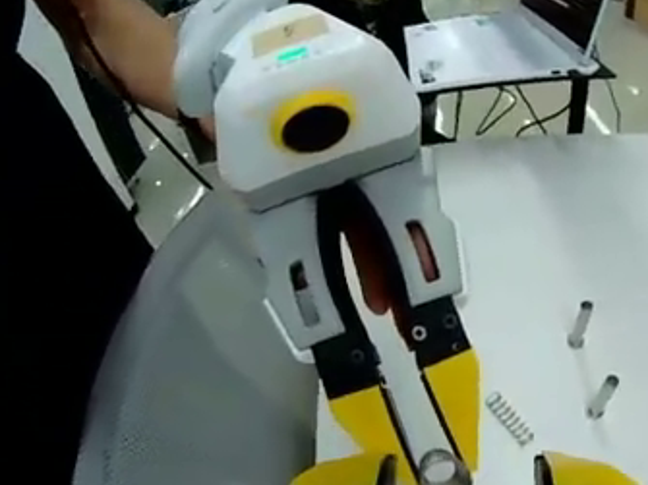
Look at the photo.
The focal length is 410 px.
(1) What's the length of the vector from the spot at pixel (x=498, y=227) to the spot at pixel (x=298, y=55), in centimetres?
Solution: Looks like 41.2 centimetres.
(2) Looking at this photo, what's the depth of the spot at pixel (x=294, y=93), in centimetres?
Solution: It's roughly 11.9 centimetres from the lens.
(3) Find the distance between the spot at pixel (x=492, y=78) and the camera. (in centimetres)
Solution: Approximately 48.9 centimetres.
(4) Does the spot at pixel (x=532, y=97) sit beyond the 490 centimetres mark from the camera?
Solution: No
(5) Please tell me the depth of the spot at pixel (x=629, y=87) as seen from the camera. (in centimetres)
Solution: Roughly 225.9 centimetres.
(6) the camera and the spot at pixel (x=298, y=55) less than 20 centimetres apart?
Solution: Yes
